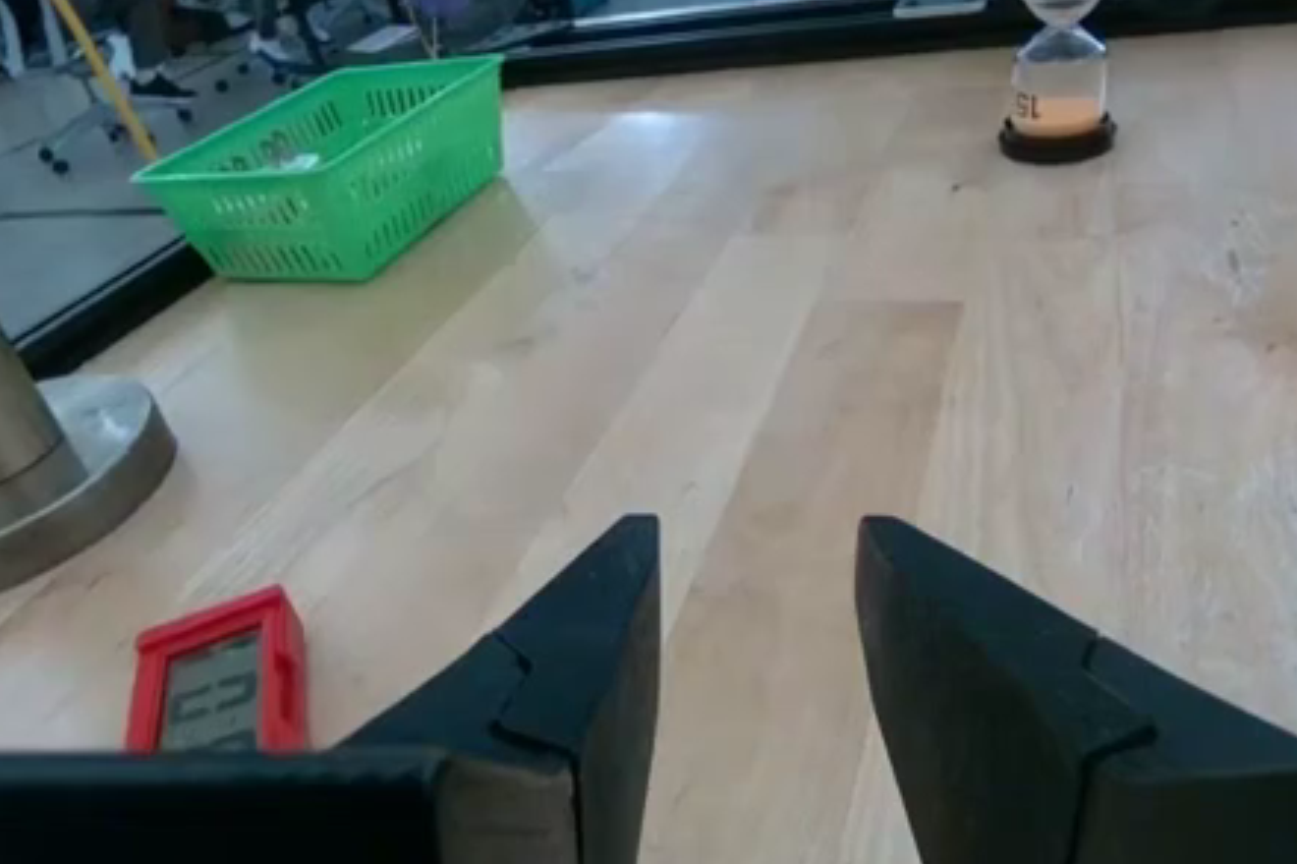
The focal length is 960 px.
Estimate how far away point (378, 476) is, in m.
0.29
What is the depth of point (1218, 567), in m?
0.20
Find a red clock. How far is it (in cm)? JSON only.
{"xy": [222, 662], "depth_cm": 21.4}
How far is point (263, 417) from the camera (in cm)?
33.2
